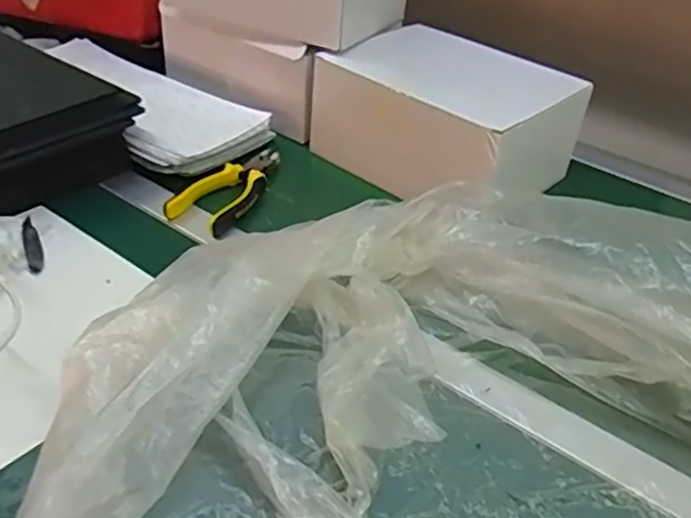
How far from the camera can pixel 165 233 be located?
682mm

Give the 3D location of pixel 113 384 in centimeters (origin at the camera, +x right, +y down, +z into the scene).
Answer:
(-14.4, 7.8, 41.5)

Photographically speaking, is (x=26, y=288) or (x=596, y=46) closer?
(x=26, y=288)

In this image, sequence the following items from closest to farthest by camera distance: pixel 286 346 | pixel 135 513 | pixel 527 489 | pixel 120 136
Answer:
pixel 135 513 → pixel 527 489 → pixel 286 346 → pixel 120 136

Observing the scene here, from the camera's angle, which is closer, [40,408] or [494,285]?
[40,408]

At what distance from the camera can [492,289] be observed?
0.548m

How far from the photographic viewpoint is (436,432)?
46.9cm

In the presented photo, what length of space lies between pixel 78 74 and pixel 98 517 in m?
0.508

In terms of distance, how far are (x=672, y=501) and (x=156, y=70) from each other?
2.452 feet

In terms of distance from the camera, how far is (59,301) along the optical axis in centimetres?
55.4

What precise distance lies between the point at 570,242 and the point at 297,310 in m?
0.217

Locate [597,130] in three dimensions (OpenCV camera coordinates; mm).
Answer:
(699, -357, 1848)

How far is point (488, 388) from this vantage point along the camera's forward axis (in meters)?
0.504

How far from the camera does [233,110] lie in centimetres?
79.3

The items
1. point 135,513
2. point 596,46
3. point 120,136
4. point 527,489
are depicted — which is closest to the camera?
point 135,513

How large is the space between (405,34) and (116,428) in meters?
0.574

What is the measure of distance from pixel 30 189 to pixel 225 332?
0.988 feet

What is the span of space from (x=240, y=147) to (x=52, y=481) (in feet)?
1.469

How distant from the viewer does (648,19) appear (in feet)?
5.234

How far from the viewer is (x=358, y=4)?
29.03 inches

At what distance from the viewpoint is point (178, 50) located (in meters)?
0.855

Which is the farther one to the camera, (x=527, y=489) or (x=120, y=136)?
(x=120, y=136)

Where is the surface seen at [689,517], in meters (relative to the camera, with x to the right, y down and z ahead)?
(0.222, 0.167, 0.429)
